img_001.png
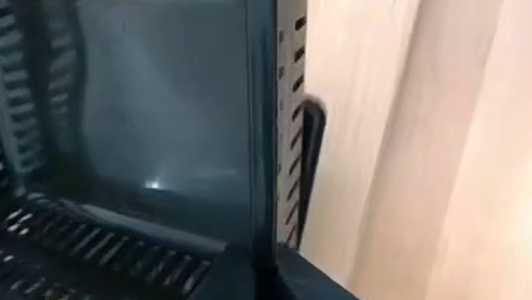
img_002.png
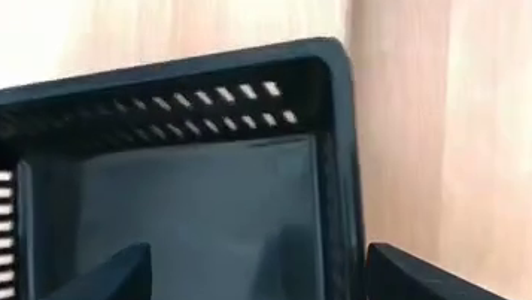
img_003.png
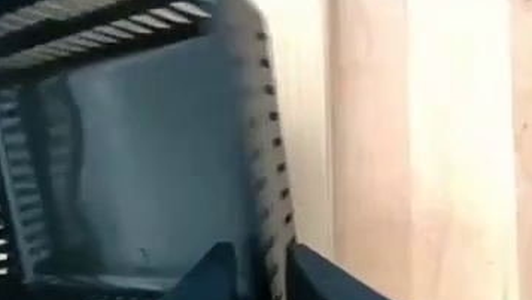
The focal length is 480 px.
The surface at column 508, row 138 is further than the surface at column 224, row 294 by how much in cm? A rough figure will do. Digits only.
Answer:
17
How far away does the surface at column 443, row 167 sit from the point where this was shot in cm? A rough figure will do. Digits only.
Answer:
25
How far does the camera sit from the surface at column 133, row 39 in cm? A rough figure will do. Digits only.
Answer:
16
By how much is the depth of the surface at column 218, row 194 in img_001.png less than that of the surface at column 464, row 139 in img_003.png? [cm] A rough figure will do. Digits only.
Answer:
8
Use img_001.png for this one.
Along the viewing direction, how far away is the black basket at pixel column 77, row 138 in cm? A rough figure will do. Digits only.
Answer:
19
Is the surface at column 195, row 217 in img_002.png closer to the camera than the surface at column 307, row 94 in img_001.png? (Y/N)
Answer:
Y
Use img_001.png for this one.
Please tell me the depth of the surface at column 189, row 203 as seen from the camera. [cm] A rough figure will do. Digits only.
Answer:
18
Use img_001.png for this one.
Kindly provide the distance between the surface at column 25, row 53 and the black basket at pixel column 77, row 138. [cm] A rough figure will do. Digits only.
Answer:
4
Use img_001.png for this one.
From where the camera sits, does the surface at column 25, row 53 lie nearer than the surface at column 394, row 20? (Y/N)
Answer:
Y
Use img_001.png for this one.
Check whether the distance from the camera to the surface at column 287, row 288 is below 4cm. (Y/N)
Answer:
N
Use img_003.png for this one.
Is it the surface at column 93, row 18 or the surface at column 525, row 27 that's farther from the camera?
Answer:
surface at column 525, row 27
